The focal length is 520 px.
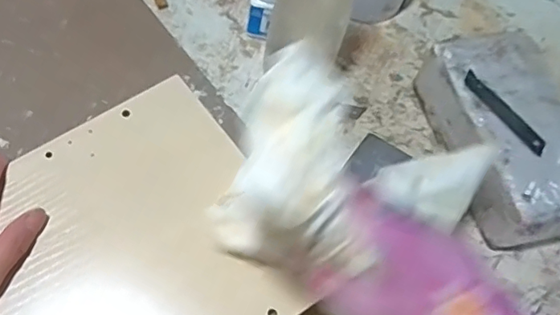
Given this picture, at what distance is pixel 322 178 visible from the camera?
28.4 cm

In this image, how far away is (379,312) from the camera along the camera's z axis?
26.1 centimetres

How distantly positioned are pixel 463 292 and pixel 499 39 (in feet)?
1.34

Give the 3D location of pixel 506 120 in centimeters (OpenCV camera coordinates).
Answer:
(20.3, -3.1, 54.2)

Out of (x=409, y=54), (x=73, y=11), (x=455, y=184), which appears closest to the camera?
(x=455, y=184)

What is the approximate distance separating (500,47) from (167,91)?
0.36 m

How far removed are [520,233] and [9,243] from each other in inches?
16.81

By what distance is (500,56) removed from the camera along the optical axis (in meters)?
0.58

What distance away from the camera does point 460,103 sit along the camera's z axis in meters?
0.56

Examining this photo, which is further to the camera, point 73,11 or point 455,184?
point 73,11

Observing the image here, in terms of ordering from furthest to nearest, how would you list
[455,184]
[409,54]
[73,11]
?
[409,54] > [73,11] > [455,184]

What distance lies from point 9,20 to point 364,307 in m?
0.52

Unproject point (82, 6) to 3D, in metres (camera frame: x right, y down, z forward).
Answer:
(-0.234, -0.179, 0.607)

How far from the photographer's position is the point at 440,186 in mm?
439

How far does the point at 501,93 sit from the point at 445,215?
17.9 centimetres

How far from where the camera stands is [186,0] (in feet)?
2.15

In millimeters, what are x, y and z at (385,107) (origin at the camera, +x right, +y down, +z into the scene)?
(110, -53, 620)

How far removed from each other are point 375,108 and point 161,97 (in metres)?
0.29

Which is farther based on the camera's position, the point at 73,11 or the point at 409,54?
the point at 409,54

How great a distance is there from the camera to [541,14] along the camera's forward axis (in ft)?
2.38

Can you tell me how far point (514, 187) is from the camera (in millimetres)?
509

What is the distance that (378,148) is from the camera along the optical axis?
1.826ft
